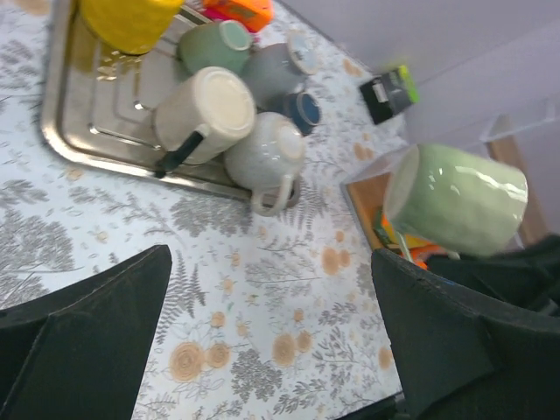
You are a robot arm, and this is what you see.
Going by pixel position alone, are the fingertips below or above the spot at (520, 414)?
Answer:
In the frame, the fingertips are above the spot at (520, 414).
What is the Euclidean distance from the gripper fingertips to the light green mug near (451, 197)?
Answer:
About 18 cm straight-line.
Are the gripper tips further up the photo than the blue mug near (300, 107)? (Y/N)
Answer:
N.
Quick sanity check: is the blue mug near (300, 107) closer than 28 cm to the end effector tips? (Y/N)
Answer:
N
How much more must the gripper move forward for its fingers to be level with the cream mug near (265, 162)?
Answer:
22 cm in the pointing direction.
